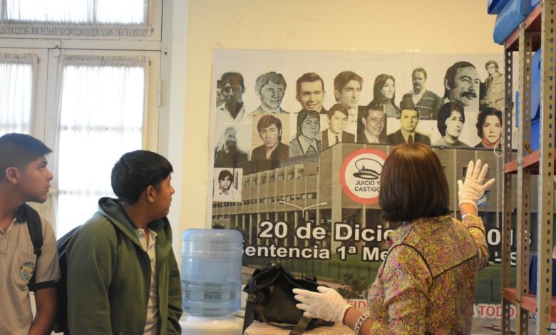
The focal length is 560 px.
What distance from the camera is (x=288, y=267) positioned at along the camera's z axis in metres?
3.98

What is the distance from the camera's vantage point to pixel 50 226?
2.27 meters

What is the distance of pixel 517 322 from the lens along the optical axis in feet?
6.97

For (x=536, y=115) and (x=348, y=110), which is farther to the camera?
(x=348, y=110)

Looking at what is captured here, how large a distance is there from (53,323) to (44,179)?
57 cm

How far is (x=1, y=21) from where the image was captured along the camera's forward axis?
4434 mm

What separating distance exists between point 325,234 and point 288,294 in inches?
34.2

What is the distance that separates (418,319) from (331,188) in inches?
91.9

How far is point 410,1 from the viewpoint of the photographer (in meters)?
4.09

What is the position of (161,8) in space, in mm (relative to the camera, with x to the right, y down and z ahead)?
(-923, -1257, 4402)

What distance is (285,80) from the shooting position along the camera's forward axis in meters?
4.05

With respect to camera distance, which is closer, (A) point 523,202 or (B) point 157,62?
(A) point 523,202

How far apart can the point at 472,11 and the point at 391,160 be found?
8.76 feet

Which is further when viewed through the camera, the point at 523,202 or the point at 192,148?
the point at 192,148

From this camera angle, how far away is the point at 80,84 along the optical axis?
4.38m

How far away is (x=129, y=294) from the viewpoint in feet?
7.18

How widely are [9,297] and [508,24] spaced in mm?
2206

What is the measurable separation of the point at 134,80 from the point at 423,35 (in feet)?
7.34

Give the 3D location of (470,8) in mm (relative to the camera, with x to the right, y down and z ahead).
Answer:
(1402, -1163, 4055)

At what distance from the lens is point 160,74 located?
4.38m

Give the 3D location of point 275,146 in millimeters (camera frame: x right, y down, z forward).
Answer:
(-18, -153, 4039)
